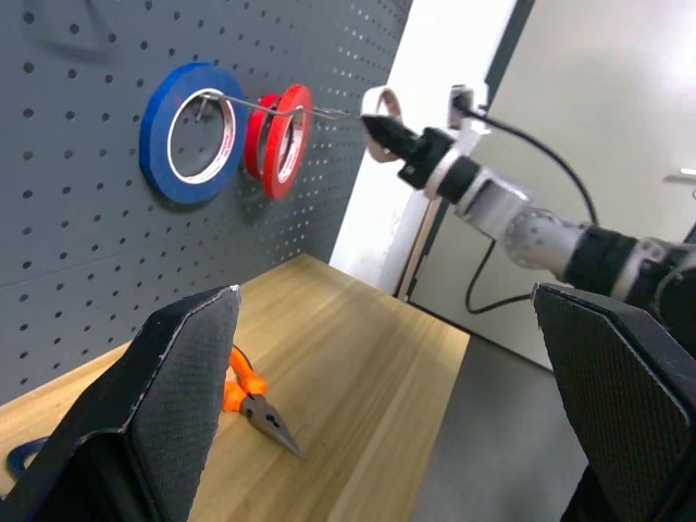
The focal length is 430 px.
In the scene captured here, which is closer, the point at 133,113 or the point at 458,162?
the point at 133,113

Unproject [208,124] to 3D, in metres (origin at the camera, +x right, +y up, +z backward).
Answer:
(-0.115, 0.115, -0.356)

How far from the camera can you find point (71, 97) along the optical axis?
250mm

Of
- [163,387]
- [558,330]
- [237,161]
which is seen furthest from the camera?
[237,161]

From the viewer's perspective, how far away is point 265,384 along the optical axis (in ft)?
1.274

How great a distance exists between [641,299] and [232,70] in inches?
15.19

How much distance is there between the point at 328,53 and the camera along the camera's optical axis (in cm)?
49.9

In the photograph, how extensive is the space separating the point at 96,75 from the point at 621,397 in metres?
0.305

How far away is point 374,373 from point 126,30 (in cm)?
38.0

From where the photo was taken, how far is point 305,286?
60.0 centimetres

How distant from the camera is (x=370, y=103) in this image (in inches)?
17.72

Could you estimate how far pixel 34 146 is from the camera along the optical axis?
0.791ft

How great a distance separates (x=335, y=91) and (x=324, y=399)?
15.09 inches

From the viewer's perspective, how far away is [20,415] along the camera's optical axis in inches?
11.69

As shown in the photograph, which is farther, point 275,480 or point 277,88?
point 277,88

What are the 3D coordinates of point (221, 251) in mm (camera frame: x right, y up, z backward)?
(-138, 11, -475)

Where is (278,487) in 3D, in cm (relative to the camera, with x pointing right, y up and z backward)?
(-4.9, -16.8, -31.4)

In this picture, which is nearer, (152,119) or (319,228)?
(152,119)

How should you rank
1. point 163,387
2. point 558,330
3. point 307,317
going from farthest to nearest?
point 307,317, point 558,330, point 163,387

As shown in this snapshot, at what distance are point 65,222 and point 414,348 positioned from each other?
0.405 meters

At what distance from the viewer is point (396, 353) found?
1.718 ft

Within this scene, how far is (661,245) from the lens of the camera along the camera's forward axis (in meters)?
0.334

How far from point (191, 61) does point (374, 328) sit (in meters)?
0.373
